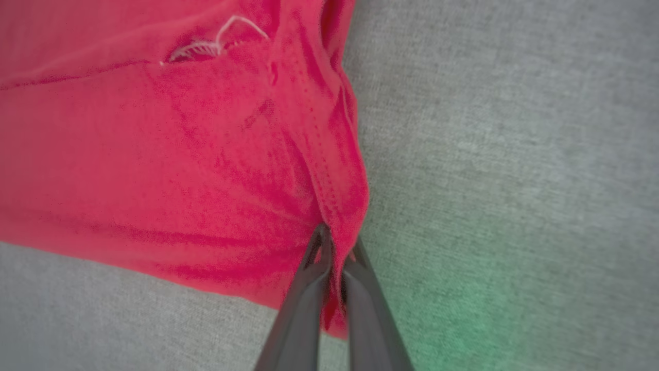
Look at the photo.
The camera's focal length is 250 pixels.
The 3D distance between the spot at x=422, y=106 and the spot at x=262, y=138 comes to 6.1 centimeters.
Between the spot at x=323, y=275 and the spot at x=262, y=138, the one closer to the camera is the spot at x=323, y=275.
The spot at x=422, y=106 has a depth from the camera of 9.3 centimeters.
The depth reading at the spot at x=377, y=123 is 9.6 centimeters.
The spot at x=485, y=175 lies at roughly 8.9 centimeters from the camera.
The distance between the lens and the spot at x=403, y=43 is 9.5 centimeters.
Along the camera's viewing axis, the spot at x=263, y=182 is 9.8 centimeters out.
